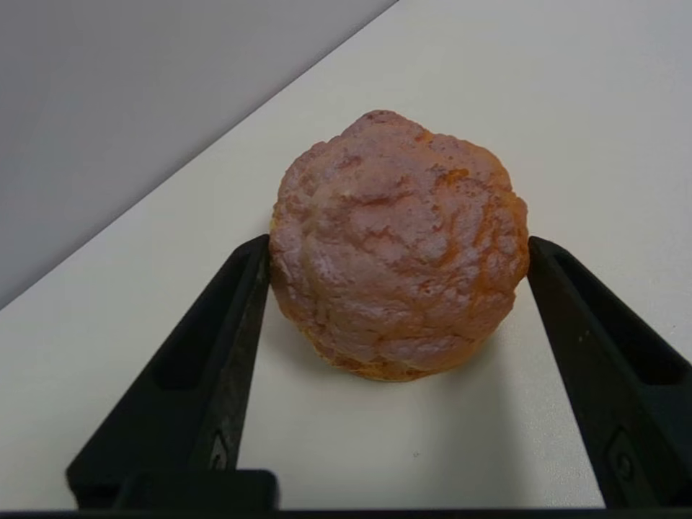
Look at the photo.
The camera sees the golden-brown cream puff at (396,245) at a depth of 0.100 metres.
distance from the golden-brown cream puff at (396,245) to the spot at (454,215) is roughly 0.015 metres
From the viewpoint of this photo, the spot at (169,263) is 0.181 metres away.
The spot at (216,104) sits 0.196 metres from the camera.
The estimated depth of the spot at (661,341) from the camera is 0.084 metres.
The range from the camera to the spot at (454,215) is 0.102 metres.
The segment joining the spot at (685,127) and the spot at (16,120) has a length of 0.238 metres.
